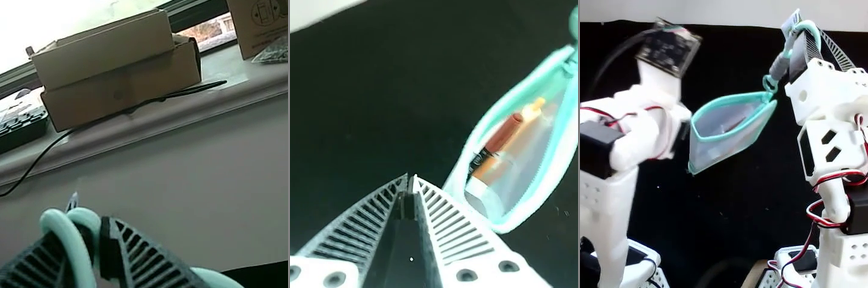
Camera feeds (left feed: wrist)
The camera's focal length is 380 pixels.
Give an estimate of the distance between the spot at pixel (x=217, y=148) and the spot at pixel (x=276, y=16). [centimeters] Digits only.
16.9
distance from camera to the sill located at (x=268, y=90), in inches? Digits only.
16.3
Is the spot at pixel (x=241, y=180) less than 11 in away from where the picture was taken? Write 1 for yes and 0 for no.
0
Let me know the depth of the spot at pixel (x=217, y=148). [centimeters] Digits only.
45.6
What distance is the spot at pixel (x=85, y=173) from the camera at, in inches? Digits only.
19.2
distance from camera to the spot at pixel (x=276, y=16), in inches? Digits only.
18.4
